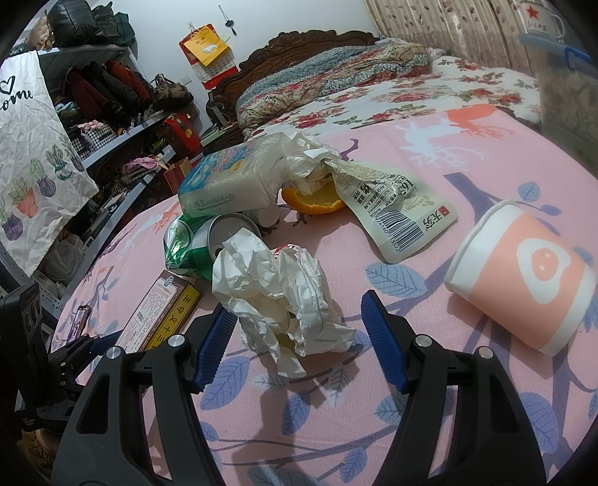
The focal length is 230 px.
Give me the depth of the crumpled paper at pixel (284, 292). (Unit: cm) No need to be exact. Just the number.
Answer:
10
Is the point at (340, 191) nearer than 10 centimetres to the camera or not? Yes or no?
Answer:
no
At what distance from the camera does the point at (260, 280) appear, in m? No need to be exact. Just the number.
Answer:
0.10
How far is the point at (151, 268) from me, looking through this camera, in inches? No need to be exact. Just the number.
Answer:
12
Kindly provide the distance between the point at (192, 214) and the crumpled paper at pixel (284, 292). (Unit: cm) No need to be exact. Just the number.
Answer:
14
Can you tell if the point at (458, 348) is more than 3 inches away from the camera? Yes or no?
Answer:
yes
